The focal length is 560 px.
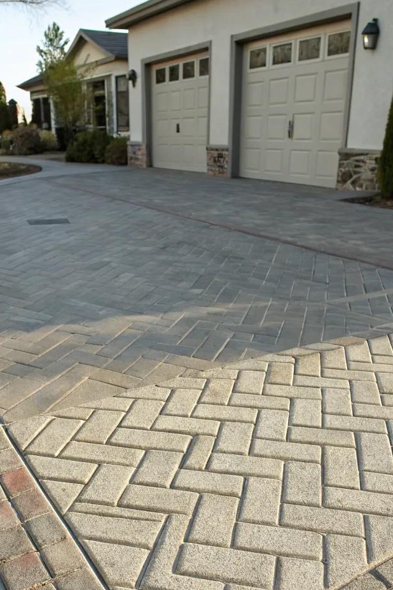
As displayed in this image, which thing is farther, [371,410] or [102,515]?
[371,410]

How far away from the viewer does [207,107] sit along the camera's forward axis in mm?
14121

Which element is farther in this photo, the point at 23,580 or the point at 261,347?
the point at 261,347

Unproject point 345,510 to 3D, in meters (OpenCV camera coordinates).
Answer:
(0.58, 0.85, 2.20)

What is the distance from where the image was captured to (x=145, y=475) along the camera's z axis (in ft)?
7.75

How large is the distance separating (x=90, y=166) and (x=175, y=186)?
251 inches

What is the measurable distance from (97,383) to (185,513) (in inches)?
47.0

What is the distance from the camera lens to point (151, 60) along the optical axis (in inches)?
624

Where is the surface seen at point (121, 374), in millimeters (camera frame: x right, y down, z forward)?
(-451, 475, 3281)

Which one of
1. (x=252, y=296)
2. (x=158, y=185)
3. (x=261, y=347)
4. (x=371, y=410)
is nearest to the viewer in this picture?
(x=371, y=410)

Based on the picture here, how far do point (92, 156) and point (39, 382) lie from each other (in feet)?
54.7

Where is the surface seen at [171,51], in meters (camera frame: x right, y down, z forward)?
(-0.69, -6.48, 14.99)

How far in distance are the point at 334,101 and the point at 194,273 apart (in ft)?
22.9

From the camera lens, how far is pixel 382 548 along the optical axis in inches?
78.7

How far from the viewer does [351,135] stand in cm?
1043

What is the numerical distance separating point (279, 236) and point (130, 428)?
15.2 feet

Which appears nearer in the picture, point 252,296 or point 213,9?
point 252,296

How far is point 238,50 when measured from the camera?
508 inches

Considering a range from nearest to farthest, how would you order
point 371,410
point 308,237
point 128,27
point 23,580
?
point 23,580 → point 371,410 → point 308,237 → point 128,27

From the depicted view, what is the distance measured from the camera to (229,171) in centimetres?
1337

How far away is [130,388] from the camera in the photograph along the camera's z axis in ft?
10.2

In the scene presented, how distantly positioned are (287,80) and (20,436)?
10.9 meters

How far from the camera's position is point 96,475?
2357mm
